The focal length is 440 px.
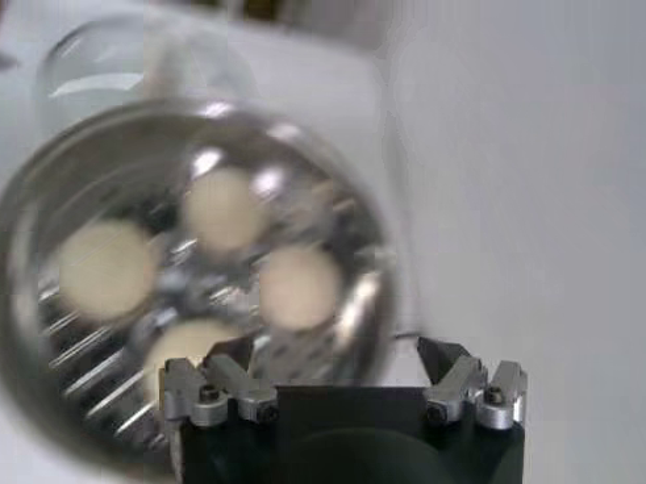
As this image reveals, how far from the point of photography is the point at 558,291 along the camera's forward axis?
0.430 metres

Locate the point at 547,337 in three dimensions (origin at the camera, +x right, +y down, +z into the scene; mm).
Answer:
(224, 95, 435)

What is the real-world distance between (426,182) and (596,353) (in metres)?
0.354

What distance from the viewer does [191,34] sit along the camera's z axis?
0.639m

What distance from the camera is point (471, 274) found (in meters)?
0.576

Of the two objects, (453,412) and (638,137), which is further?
(638,137)

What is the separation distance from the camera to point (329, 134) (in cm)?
65.2

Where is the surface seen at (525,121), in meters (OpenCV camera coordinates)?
(0.233, -0.138, 0.505)

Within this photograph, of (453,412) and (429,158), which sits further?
(429,158)

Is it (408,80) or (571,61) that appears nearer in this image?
(571,61)

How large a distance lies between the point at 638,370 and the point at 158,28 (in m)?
0.710

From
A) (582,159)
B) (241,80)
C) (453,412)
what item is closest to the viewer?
(453,412)

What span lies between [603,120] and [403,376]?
1.154ft

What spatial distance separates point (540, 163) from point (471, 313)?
0.203m

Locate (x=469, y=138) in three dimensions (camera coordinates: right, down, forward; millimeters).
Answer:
(204, -144, 613)

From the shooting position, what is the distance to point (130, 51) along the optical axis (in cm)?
61.0

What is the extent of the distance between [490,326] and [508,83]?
0.300 m

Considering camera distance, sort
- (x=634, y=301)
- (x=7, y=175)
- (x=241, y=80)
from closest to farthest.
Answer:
1. (x=634, y=301)
2. (x=7, y=175)
3. (x=241, y=80)

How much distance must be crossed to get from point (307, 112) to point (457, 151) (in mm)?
228

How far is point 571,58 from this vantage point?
449 millimetres

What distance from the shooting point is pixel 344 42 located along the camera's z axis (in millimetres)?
758

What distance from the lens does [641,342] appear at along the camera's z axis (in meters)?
0.347

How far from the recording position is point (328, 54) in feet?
2.349
